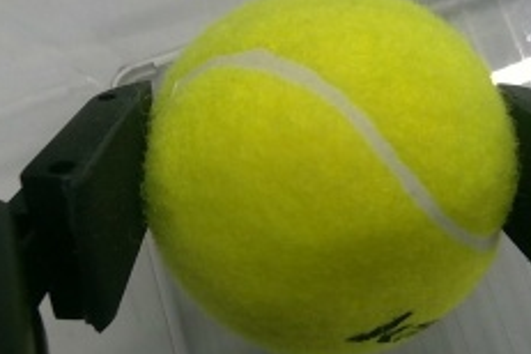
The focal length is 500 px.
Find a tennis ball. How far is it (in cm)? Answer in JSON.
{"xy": [332, 162], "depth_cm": 7.6}
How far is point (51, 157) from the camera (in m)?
0.08
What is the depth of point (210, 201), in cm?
8.2
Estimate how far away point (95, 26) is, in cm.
14.8
